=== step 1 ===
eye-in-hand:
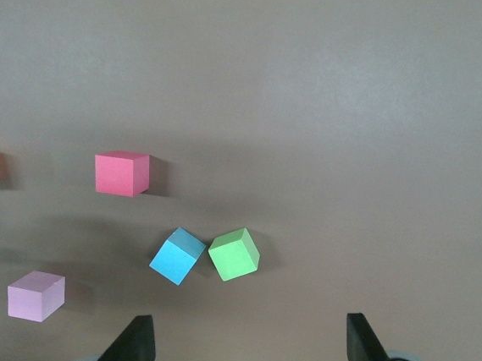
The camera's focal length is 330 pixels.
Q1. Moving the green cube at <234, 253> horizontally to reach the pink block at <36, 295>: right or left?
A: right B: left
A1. B

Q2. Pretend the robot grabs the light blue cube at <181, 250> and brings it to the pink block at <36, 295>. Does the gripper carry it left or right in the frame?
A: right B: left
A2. B

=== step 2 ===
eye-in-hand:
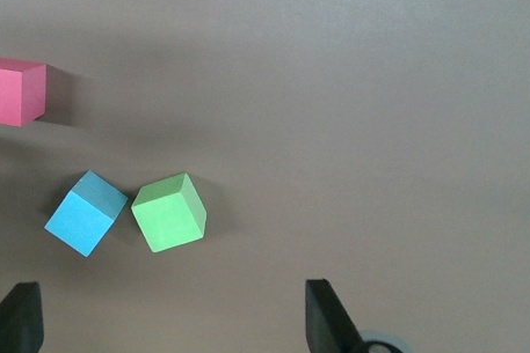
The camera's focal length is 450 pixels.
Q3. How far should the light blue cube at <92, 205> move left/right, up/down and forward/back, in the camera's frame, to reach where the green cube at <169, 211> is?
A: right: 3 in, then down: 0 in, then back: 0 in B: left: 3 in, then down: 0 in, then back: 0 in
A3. A

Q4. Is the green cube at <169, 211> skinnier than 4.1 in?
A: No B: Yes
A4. B

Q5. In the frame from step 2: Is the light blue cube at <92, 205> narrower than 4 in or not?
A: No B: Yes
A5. B

